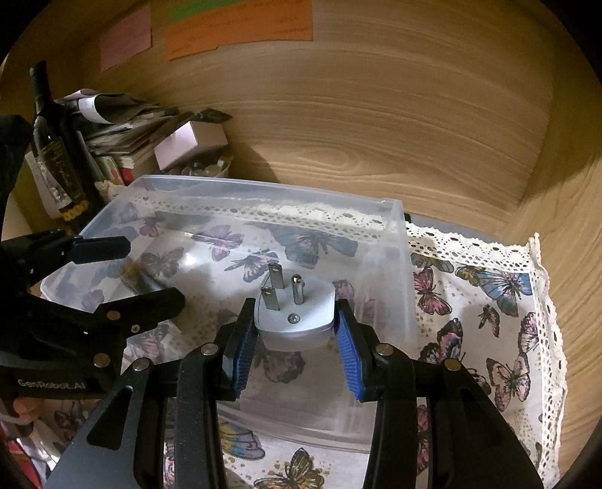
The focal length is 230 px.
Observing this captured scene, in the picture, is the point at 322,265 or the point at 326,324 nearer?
the point at 326,324

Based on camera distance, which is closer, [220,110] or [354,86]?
[354,86]

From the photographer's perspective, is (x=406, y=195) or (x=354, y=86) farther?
(x=406, y=195)

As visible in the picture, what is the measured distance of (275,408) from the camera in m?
0.128

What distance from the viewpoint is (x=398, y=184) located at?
0.904ft

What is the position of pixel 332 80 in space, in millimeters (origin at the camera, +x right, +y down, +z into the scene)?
(41, -189, 208)

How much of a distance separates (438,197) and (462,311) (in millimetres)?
163

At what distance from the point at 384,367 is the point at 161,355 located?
164 mm

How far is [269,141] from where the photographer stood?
284mm

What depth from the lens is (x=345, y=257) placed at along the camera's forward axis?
0.224 m

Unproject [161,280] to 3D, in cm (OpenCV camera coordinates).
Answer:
(-13.2, 3.1, 20.0)

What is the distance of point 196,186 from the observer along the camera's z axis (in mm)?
203

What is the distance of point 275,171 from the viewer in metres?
0.313

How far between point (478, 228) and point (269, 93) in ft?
1.145

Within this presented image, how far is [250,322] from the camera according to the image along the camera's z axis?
9.7 cm

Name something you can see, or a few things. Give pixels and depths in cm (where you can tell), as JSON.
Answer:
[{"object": "bin", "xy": [391, 271]}, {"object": "white three-pin plug adapter", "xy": [297, 320], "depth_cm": 10.6}, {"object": "butterfly cloth", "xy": [489, 301], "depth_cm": 17.6}, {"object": "dark bottle", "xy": [57, 158]}]

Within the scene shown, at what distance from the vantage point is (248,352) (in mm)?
85

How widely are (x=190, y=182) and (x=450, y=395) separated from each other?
23.3cm
